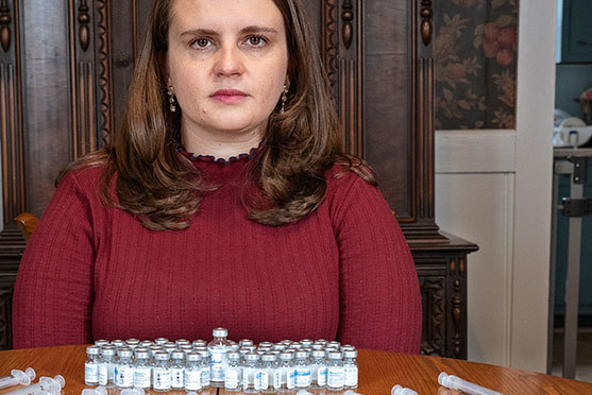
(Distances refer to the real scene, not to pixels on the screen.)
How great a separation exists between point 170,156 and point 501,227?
1683 millimetres

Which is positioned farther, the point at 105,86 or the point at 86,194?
the point at 105,86

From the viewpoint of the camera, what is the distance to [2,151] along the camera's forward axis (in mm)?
2420

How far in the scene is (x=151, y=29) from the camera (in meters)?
1.55

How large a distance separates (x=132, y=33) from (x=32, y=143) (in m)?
0.46

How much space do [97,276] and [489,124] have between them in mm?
1815

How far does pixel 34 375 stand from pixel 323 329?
0.61 metres

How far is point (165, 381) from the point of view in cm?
93

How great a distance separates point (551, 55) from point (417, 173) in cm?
73

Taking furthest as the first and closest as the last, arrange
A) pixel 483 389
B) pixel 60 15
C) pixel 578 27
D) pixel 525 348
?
pixel 578 27 > pixel 525 348 > pixel 60 15 > pixel 483 389

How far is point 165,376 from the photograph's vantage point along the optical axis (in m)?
0.93

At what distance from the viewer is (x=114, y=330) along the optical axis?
4.51 feet

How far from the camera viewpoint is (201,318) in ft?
4.47

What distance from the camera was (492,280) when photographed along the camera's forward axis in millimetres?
2921

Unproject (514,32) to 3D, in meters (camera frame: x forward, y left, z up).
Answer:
(2.84, -0.75, 0.57)

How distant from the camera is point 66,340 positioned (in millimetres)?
1421

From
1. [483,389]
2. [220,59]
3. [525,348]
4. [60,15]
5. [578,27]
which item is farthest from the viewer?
[578,27]

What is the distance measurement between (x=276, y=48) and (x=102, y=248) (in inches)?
19.3

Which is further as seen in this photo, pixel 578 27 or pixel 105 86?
pixel 578 27

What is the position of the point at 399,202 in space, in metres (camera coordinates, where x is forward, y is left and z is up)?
(2.53, -0.32, -0.02)

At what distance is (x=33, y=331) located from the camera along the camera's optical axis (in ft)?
4.61

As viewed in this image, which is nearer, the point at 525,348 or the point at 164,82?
the point at 164,82

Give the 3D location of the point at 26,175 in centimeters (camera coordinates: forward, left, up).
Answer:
(244, 85, 7)
